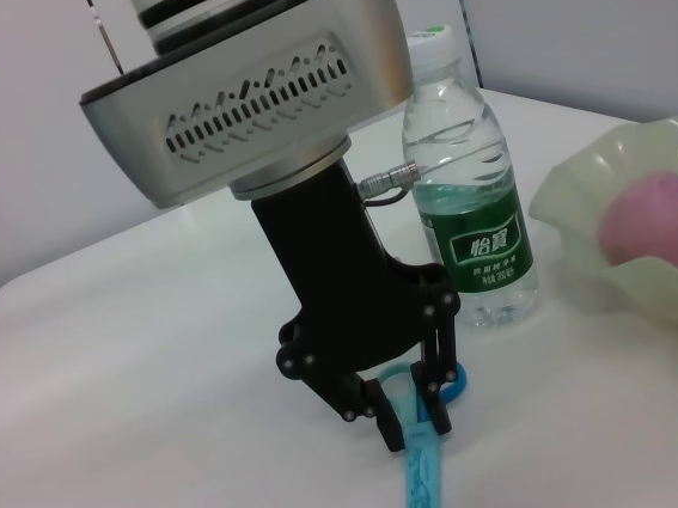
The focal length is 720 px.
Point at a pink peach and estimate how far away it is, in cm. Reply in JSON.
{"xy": [661, 221], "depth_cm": 41.1}
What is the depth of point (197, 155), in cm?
24.6
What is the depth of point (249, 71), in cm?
23.7
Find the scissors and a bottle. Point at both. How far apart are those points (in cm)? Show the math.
Scissors: pixel (421, 471), depth ≈ 34.9 cm
Bottle: pixel (469, 196), depth ≈ 40.3 cm
Difference in the image plane ≈ 13.8 cm
Depth difference = 40.3 − 34.9 = 5.4 cm
Straight-line distance = √(difference in the image plane² + depth difference²) = √(13.8² + 5.4²) = 14.8 cm
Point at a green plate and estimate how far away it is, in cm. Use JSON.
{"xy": [581, 191], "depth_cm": 47.2}
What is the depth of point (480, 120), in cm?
39.9
